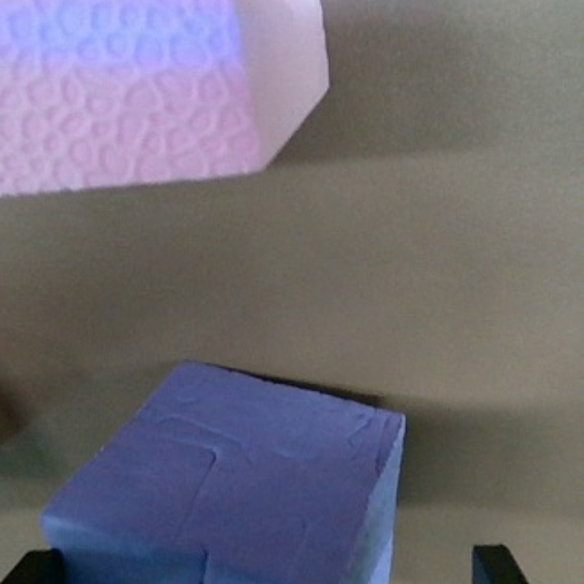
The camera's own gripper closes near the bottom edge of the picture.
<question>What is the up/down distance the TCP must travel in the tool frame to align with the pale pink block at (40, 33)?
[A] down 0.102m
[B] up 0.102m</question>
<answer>[B]</answer>
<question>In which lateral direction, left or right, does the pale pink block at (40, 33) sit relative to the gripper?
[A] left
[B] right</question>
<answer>[A]</answer>
